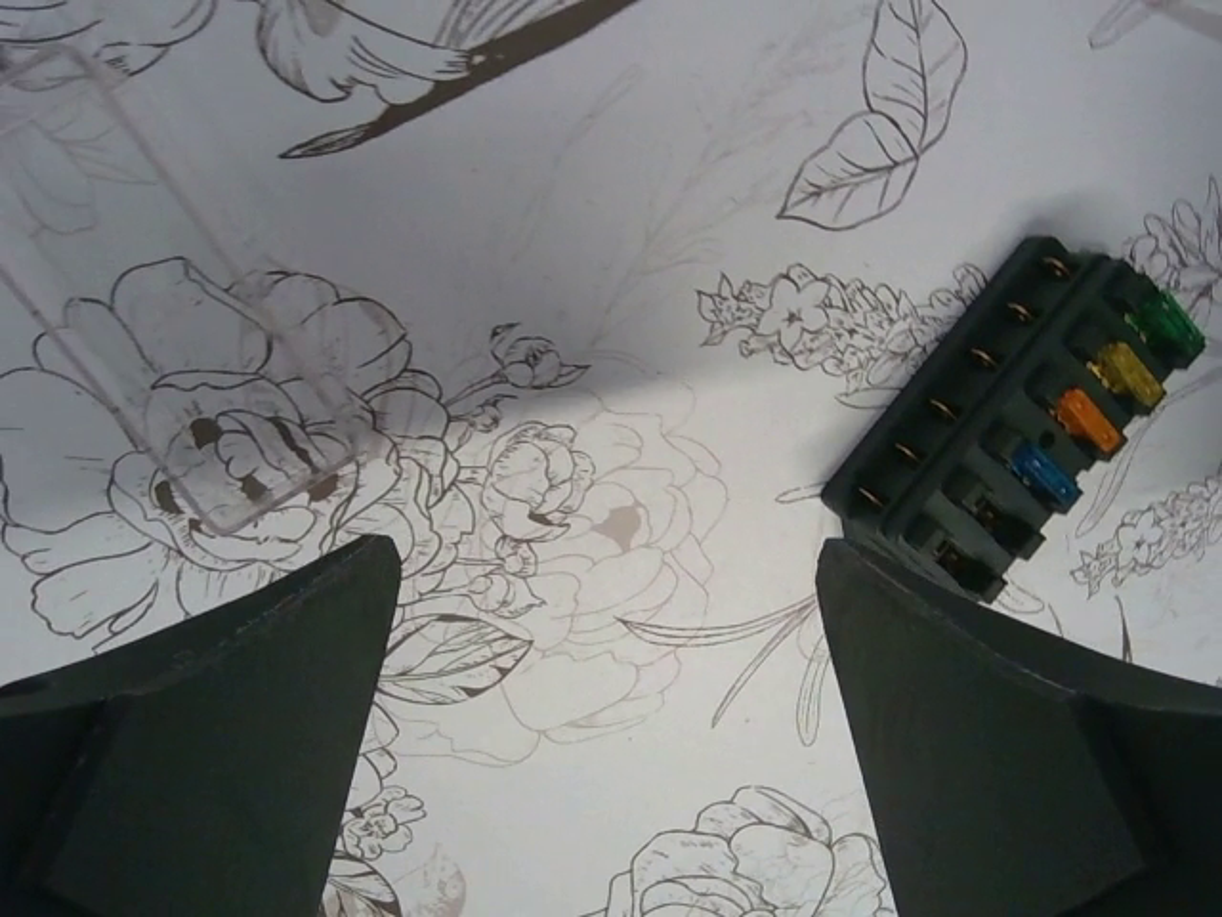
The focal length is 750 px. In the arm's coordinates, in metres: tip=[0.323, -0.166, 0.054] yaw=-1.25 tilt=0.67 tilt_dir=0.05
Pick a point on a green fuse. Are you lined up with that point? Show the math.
Green fuse: at (1159, 319)
Spot straight below the gripper: (549, 487)
Offset right in the picture ≈ 0.147 m
Offset up in the picture ≈ 0.044 m
Picture right, in the arm's axes = (cos(yaw), sin(yaw)) = (cos(-1.25), sin(-1.25)) = (0.315, -0.949)
Picture up, in the arm's axes = (-sin(yaw), cos(yaw)) = (0.949, 0.315)
Move = offset right * picture right + offset up * picture up = 0.147 * (0.315, -0.949) + 0.044 * (0.949, 0.315) = (0.088, -0.126) m
Goal = tip + move = (0.323, -0.166) + (0.088, -0.126) = (0.411, -0.292) m
Distance to move = sqrt(0.088^2 + (-0.126)^2) = 0.154 m
Lined up (within 0.02 m)? 0.154 >= 0.02, so no
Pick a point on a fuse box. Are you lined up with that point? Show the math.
Fuse box: at (1066, 344)
Spot straight below the gripper: (549, 487)
Offset right in the picture ≈ 0.127 m
Offset up in the picture ≈ 0.037 m
Picture right, in the arm's axes = (cos(yaw), sin(yaw)) = (cos(-1.25), sin(-1.25)) = (0.315, -0.949)
Picture up, in the arm's axes = (-sin(yaw), cos(yaw)) = (0.949, 0.315)
Move = offset right * picture right + offset up * picture up = 0.127 * (0.315, -0.949) + 0.037 * (0.949, 0.315) = (0.075, -0.109) m
Goal = tip + move = (0.323, -0.166) + (0.075, -0.109) = (0.398, -0.275) m
Distance to move = sqrt(0.075^2 + (-0.109)^2) = 0.132 m
Lined up (within 0.02 m)? 0.132 >= 0.02, so no
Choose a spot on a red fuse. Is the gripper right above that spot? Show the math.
Red fuse: at (1079, 415)
Spot straight below the gripper: (549, 487)
Offset right in the picture ≈ 0.126 m
Offset up in the picture ≈ 0.020 m
Picture right, in the arm's axes = (cos(yaw), sin(yaw)) = (cos(-1.25), sin(-1.25)) = (0.315, -0.949)
Picture up, in the arm's axes = (-sin(yaw), cos(yaw)) = (0.949, 0.315)
Move = offset right * picture right + offset up * picture up = 0.126 * (0.315, -0.949) + 0.020 * (0.949, 0.315) = (0.059, -0.113) m
Goal = tip + move = (0.323, -0.166) + (0.059, -0.113) = (0.382, -0.279) m
Distance to move = sqrt(0.059^2 + (-0.113)^2) = 0.127 m
Lined up (within 0.02 m)? 0.127 >= 0.02, so no
